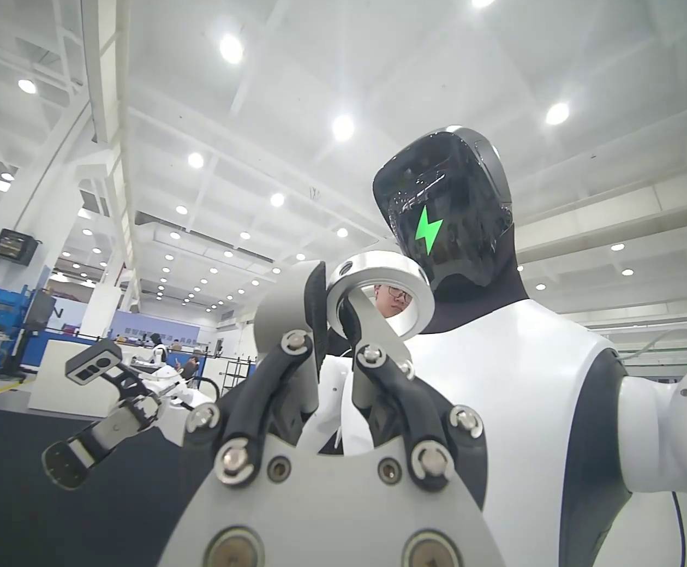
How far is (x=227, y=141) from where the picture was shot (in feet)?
15.165

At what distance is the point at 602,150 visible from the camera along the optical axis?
424.3 centimetres

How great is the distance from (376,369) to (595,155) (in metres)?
6.500

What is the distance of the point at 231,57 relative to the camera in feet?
11.453

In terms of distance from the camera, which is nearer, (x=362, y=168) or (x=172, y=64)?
(x=172, y=64)

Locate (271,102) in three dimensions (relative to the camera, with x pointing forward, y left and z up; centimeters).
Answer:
(403.3, 114.0, 287.2)

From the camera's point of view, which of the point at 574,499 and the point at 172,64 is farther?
the point at 172,64

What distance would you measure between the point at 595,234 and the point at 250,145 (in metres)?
6.833

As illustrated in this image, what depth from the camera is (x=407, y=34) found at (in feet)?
10.617

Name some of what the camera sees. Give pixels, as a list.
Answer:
- wide silver ring (381,288)

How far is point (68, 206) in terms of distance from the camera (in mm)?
4335

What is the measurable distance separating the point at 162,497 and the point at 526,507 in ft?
3.625

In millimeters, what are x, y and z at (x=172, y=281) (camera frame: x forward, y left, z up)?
(7296, 4980, 66)

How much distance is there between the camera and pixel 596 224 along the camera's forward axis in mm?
4894

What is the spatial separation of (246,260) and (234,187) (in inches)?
103.28

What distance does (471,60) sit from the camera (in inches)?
135.38

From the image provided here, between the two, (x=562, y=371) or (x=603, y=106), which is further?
(x=603, y=106)

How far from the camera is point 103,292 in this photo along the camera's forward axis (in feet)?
19.499
